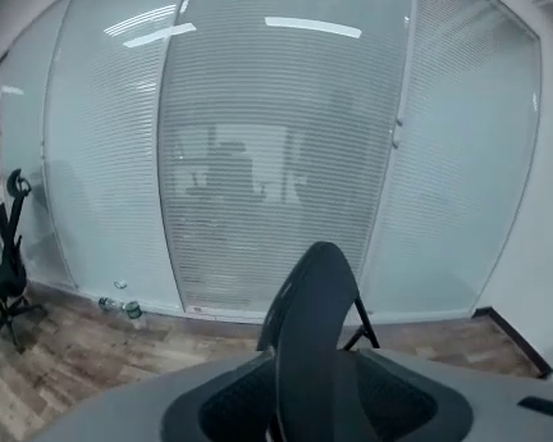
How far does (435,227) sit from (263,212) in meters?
0.972

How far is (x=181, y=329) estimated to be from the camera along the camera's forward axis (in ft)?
3.534

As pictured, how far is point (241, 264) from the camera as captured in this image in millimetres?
1070

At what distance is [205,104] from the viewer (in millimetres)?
862

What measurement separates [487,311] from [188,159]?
249.5 cm

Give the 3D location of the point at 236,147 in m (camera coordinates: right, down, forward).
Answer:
(-0.189, -0.335, 0.905)

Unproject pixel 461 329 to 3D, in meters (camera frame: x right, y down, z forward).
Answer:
(1.389, 0.785, 0.892)

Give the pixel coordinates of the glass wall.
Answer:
(292, 122)

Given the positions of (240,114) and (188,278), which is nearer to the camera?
(240,114)

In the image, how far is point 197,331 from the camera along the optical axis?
1079 mm

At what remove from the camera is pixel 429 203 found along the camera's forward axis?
2.800 feet

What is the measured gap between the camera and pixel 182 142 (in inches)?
36.10

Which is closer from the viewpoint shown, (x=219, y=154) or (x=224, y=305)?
(x=219, y=154)

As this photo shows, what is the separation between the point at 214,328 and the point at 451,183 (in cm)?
164.9

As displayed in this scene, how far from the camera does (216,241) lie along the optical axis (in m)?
1.042

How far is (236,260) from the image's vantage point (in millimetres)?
1065

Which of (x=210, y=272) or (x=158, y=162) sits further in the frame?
(x=210, y=272)

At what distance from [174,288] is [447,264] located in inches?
70.05
